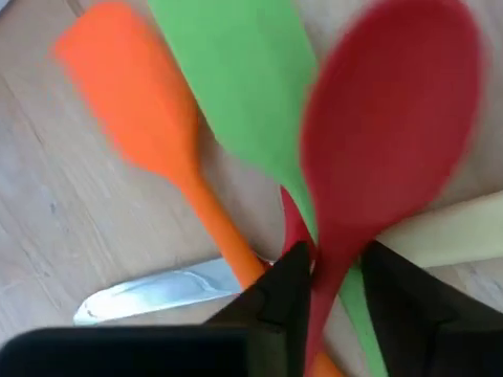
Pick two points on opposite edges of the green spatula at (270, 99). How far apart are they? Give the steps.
Physical size ≈ 3.4 cm
Edge pixels: (212, 130), (312, 78)
Size in pixels = √((312 − 212)² + (130 − 78)²) = 113 px
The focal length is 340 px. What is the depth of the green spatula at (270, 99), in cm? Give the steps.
Depth = focal length × physical size / size in pixels = 340 × 3.4 / 113 = 10.2 cm
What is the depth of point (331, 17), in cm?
11.4
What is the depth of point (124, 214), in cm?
14.4
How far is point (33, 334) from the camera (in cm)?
3.5
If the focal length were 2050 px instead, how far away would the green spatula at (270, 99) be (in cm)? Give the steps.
Depth = focal length × physical size / size in pixels = 2050 × 3.4 / 113 = 61.7 cm
